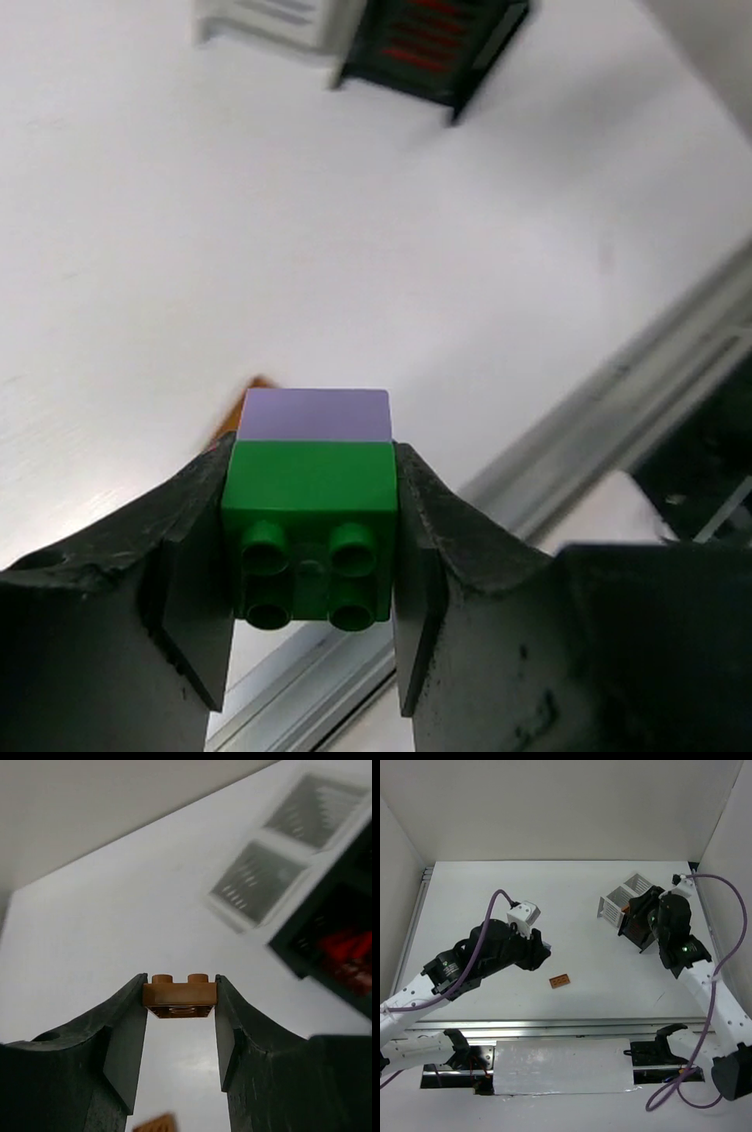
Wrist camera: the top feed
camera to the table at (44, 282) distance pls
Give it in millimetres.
395
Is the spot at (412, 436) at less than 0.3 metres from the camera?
No.
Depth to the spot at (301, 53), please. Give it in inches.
19.0
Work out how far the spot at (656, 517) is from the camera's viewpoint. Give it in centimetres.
48.3
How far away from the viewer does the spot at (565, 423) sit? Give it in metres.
0.493
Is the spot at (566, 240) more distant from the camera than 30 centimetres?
Yes.
